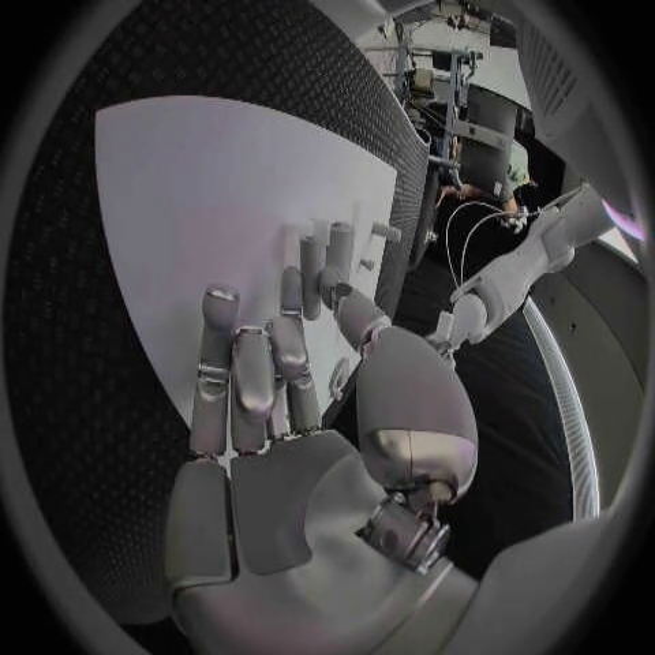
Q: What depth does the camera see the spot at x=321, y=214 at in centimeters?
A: 16.0 cm.
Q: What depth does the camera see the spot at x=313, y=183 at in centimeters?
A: 13.7 cm.
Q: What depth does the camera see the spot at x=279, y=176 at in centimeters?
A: 11.0 cm.
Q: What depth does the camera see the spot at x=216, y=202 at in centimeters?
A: 8.4 cm.
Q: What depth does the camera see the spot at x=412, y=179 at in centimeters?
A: 39.4 cm.
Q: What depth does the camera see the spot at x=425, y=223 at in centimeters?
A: 118.5 cm.
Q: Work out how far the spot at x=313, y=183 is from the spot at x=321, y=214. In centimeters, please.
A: The distance is about 2.7 cm.
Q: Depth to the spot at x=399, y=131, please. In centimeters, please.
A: Roughly 24.4 cm.
